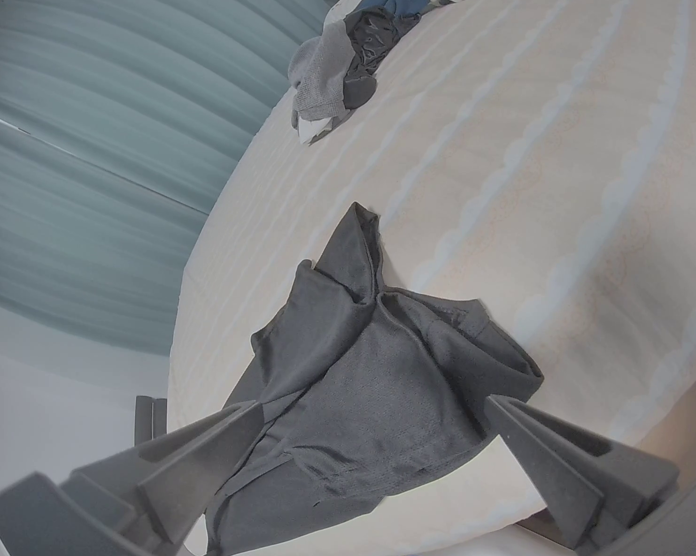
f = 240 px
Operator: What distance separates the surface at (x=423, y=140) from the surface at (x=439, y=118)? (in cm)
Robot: They're about 3.1 cm apart.
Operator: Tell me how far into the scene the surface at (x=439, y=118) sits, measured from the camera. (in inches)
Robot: Around 8.1 in.
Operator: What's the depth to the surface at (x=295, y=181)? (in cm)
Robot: It's roughly 40.7 cm from the lens.
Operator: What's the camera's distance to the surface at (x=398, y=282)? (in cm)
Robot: Maybe 18.6 cm.
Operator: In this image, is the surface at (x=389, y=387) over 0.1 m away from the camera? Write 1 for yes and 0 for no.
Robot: 1
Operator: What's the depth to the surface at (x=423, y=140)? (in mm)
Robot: Approximately 212 mm.
